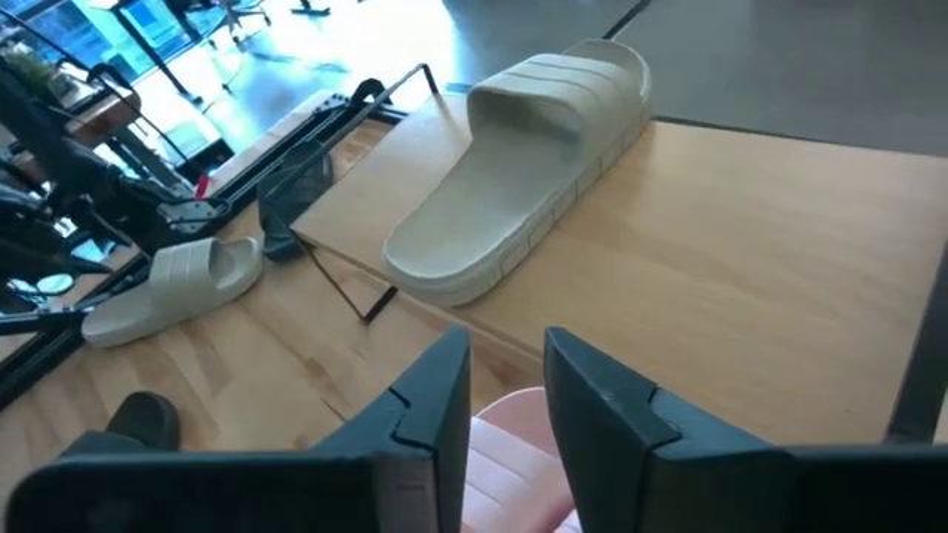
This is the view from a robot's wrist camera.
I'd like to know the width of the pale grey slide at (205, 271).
About 90mm across.
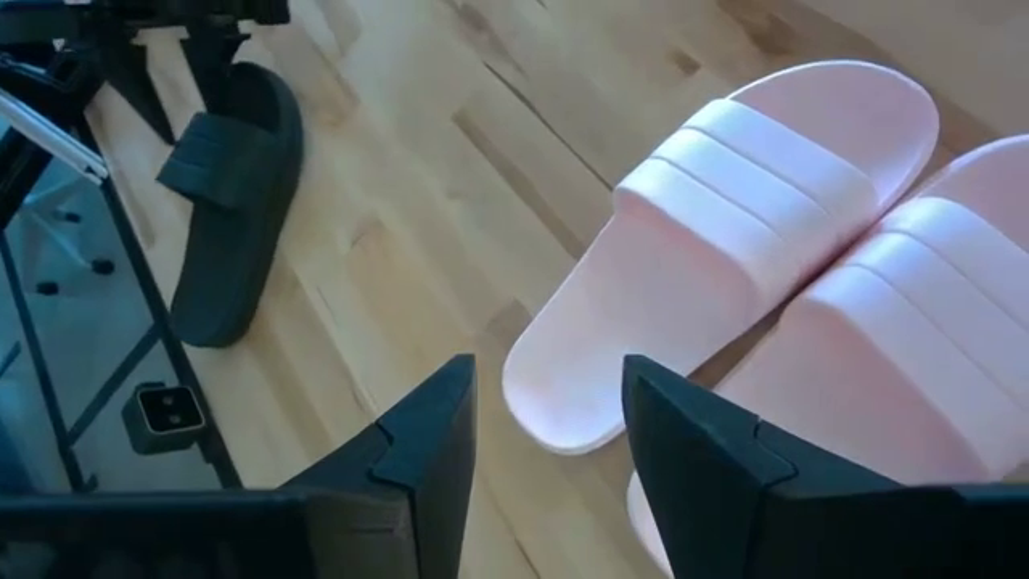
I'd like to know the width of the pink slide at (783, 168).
About 93mm across.
